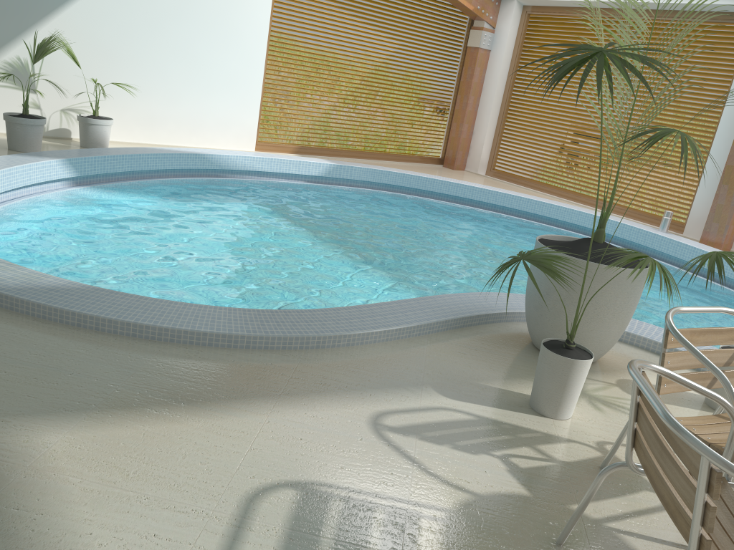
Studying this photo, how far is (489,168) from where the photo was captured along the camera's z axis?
11883 millimetres

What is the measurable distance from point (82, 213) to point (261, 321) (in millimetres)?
3433

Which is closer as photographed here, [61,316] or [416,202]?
[61,316]

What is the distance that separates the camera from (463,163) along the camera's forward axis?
39.4 feet

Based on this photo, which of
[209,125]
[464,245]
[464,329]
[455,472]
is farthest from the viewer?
[209,125]

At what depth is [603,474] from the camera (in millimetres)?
2069

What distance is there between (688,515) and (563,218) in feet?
26.6

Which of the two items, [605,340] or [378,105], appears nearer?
[605,340]

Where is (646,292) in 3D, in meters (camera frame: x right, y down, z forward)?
(2.92, 0.18, 6.66)

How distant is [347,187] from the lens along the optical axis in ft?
31.7

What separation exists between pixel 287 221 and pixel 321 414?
446 centimetres

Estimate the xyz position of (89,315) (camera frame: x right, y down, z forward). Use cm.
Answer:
(-134, 20, 308)

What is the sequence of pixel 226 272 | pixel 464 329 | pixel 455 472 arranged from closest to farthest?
pixel 455 472 < pixel 464 329 < pixel 226 272

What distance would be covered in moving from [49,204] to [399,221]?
154 inches

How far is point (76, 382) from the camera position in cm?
262

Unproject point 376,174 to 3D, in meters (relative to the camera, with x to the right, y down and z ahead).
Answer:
(0.15, -1.54, 9.73)

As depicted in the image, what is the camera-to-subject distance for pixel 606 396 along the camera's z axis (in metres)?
3.38

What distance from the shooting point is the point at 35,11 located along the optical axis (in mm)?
7371

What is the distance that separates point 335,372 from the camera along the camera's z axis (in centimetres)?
311

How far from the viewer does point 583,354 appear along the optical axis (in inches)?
119

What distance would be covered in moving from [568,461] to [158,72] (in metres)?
7.62

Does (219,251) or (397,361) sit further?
(219,251)

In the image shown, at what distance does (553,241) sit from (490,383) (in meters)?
1.07
